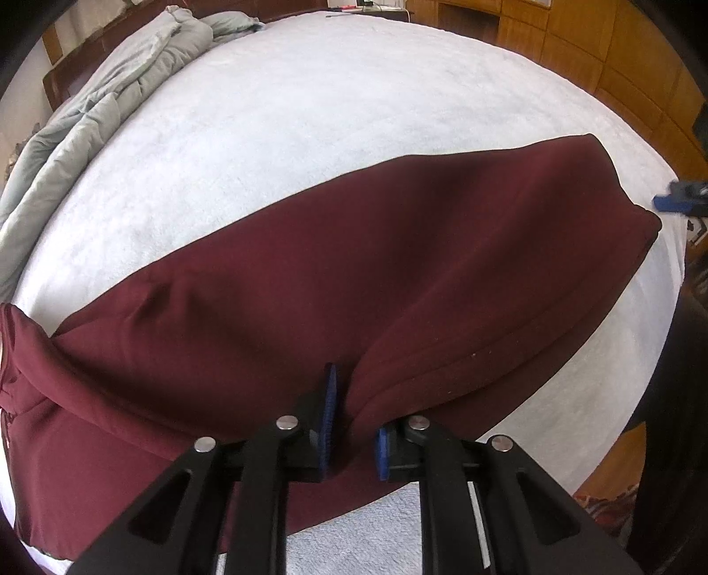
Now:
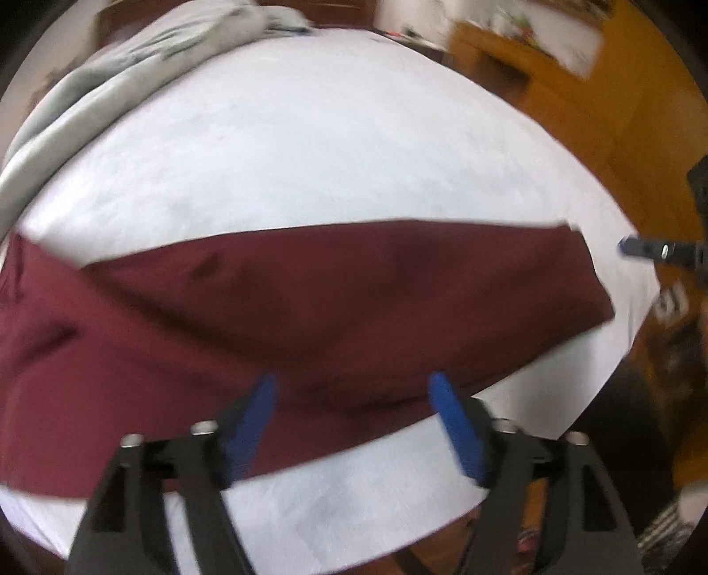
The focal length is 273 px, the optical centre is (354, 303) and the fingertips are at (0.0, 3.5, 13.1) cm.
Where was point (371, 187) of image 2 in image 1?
[349, 148]
